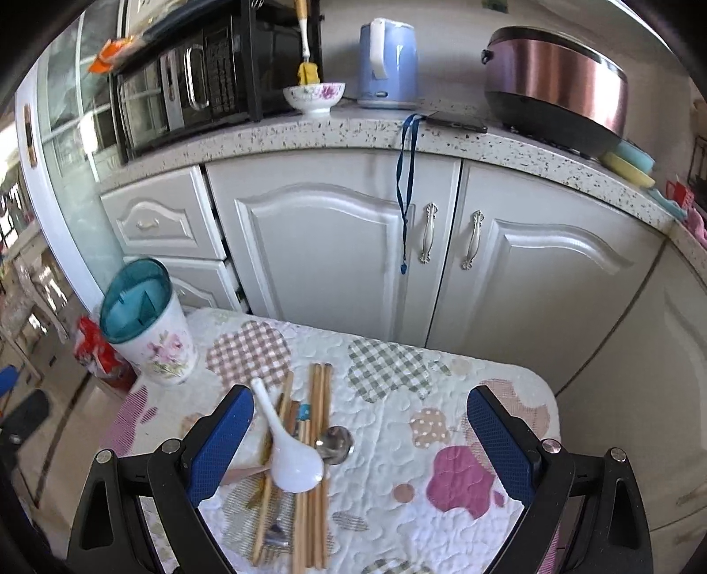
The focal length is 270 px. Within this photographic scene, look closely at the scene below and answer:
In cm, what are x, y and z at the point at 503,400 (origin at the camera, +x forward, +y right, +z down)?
(29.0, 18.0, 10.7)

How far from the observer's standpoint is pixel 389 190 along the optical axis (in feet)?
1.221

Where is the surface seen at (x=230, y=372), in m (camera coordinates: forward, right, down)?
(0.329, -0.167, 0.079)

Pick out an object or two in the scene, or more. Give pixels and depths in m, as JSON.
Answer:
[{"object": "white ceramic spoon", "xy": [290, 459], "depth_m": 0.236}, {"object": "metal spoon", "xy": [336, 444], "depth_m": 0.238}, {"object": "small table", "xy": [442, 398], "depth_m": 0.299}]

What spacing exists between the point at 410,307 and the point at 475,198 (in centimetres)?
25.3

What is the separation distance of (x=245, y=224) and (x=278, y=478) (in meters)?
0.445

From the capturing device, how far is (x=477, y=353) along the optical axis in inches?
22.99

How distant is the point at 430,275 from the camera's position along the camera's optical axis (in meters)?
0.467

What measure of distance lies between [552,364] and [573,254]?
0.323m

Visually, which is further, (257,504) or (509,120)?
(509,120)

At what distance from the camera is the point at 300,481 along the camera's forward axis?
8.73 inches

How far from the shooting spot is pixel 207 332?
0.379 meters

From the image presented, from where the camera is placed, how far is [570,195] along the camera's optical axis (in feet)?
0.924

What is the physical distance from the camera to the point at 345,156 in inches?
13.58

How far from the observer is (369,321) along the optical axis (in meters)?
0.589

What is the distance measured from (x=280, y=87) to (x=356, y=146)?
1.165ft

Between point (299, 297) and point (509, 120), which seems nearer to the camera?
point (509, 120)

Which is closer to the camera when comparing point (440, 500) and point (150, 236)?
point (440, 500)
